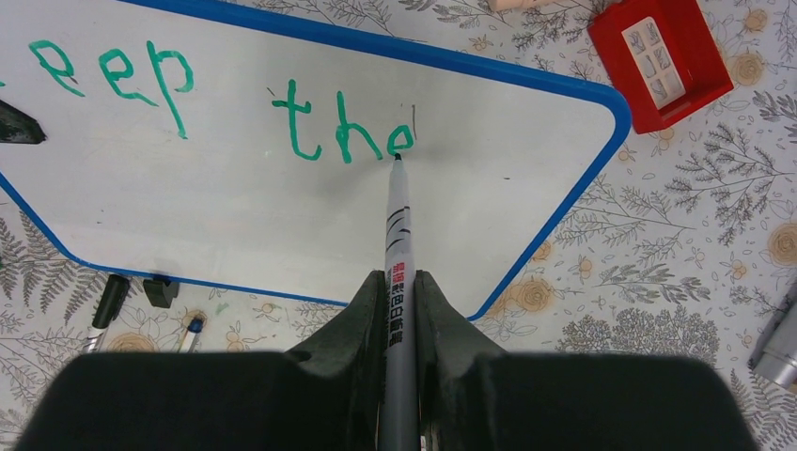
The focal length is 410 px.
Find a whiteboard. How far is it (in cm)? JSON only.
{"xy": [170, 185], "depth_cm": 21.0}
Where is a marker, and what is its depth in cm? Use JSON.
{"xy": [405, 431], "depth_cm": 8.6}
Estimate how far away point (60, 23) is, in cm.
14.2
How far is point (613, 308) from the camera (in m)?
0.354
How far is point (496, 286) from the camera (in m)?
0.286
